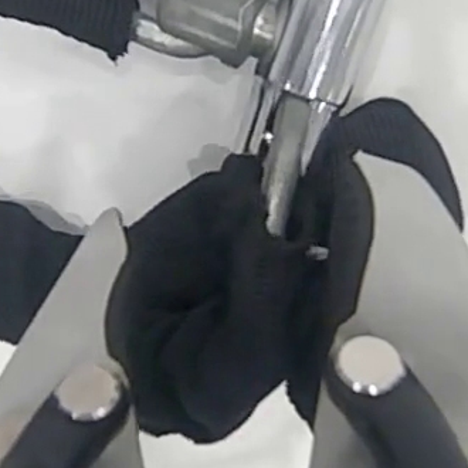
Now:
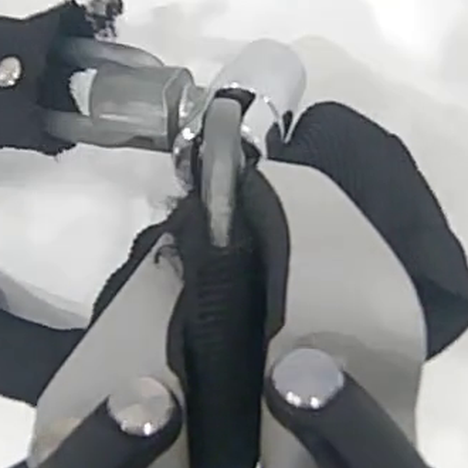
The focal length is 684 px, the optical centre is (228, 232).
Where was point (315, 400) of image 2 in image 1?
moved
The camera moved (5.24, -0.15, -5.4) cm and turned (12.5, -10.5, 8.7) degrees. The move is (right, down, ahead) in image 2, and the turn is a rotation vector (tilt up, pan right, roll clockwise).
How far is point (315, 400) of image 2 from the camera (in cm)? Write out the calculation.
Match in image 1: it moved, so can't triangulate
Depth ~ 7.4 cm
